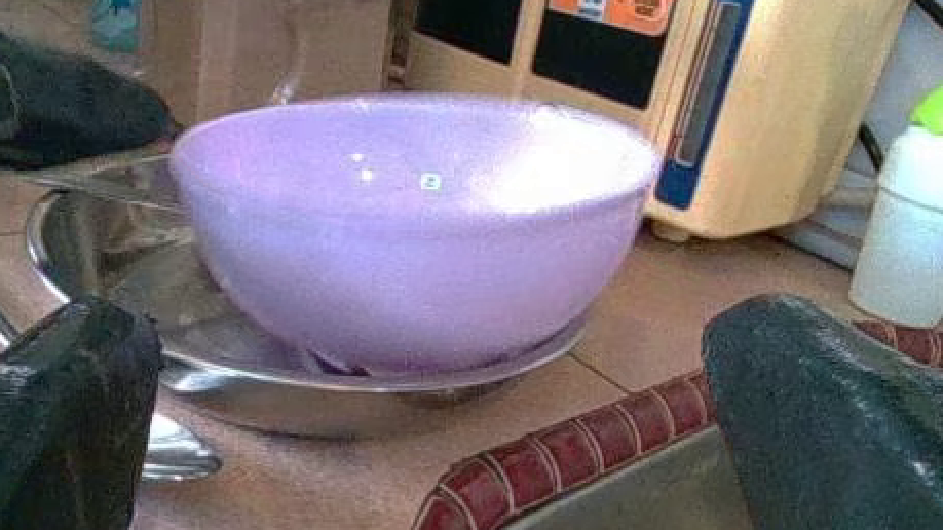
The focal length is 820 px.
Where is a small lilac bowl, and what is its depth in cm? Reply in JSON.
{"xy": [393, 233], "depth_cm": 18.8}
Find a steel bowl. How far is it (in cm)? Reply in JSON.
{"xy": [128, 253], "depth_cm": 28.4}
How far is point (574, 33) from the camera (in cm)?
39.4
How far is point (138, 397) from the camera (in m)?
0.089
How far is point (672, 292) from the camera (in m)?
0.355
